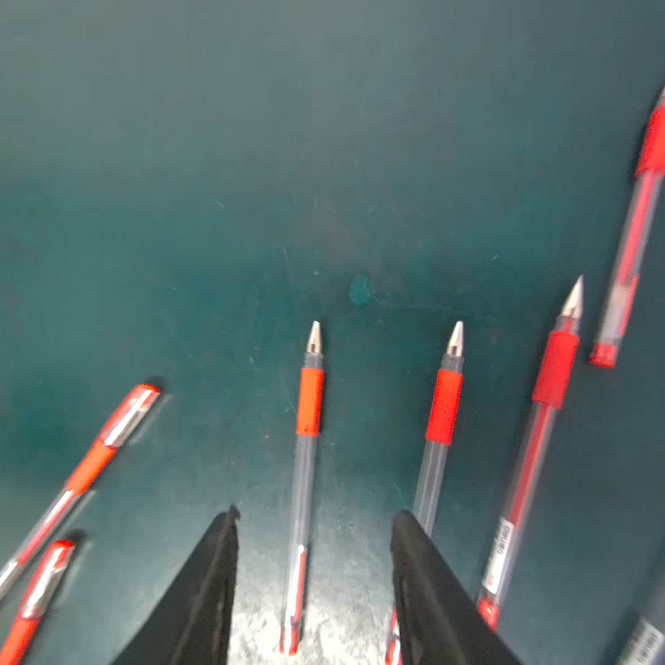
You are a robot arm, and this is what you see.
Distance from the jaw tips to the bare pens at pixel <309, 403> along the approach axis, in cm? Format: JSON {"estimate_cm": 8.7}
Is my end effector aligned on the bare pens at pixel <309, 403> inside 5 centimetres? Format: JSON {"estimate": true}
